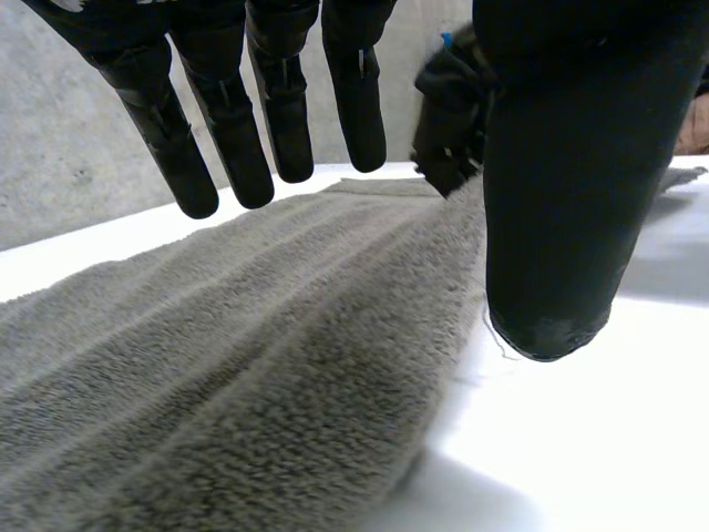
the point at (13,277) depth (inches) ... 18.1
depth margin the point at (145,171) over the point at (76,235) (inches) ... 3.8
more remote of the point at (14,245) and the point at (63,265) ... point at (14,245)
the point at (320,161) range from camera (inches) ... 39.0
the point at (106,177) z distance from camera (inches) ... 25.5
